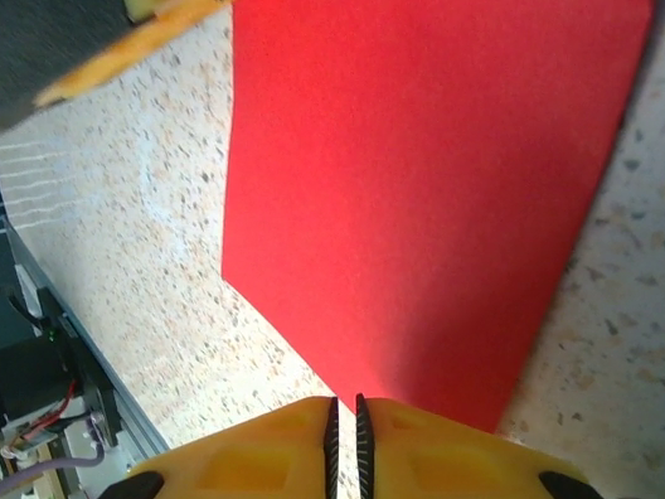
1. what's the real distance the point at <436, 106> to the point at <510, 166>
That's roughly 1.7 centimetres.
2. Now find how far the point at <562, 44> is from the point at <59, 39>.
Roughly 7.5 centimetres.
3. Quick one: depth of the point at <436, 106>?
I'd estimate 8.3 centimetres.
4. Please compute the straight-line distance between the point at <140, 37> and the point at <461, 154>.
Around 5.9 centimetres.
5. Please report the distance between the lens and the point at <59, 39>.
I'd say 7.6 centimetres.
